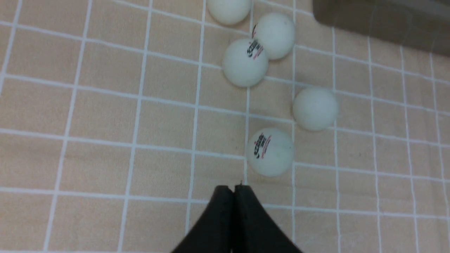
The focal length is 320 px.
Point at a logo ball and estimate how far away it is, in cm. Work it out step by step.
Location: (270, 151)
Edges: (268, 176), (272, 127)
Size in pixels = √((272 - 268)² + (176 - 127)²) = 49 px
True size ≈ 3.9 cm
Distance = focal length × true size / size in pixels = 320 × 3.9 / 49 = 25.5 cm
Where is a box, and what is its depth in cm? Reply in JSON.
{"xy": [383, 21], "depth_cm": 30.3}
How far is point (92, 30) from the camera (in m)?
0.25
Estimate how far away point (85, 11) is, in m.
0.25
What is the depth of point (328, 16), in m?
0.31
